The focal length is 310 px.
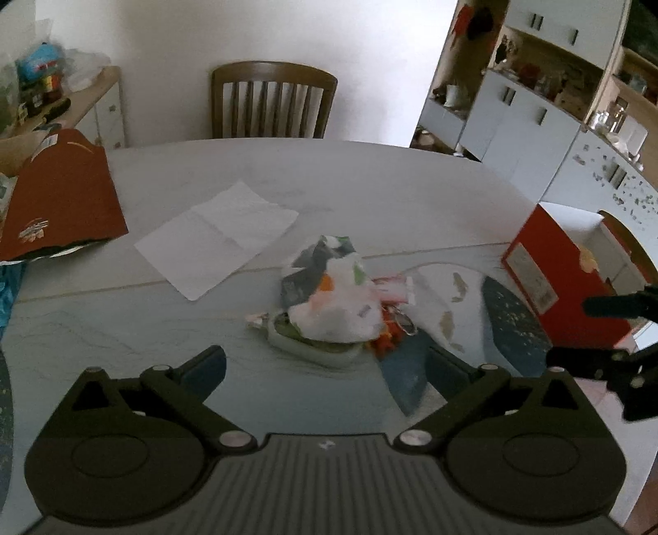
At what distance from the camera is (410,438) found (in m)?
0.061

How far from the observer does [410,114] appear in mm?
1268

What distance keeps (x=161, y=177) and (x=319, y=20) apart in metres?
0.921

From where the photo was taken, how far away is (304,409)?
8.71 inches

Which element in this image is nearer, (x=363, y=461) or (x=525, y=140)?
(x=363, y=461)

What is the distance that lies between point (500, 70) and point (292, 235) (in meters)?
2.752

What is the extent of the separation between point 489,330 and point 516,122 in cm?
232.3

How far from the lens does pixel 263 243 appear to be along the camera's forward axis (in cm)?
33.0

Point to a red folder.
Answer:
[61,202]

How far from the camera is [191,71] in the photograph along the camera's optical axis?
82.9 centimetres

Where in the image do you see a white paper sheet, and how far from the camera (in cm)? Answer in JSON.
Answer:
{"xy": [217, 238], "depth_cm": 32.1}

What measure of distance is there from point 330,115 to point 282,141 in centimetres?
79.3

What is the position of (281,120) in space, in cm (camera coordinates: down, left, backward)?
(-59.7, 17.6, -107.6)

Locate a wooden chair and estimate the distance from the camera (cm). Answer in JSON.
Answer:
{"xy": [271, 103], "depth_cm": 102.6}

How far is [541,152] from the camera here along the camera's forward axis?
1691 mm

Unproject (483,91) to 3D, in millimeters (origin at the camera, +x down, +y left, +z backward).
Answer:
(-1543, -1312, -2013)

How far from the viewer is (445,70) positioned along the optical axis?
242.5 centimetres

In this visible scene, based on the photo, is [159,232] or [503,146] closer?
[159,232]

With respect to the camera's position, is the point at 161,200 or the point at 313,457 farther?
the point at 161,200

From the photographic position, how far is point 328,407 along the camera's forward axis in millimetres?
226
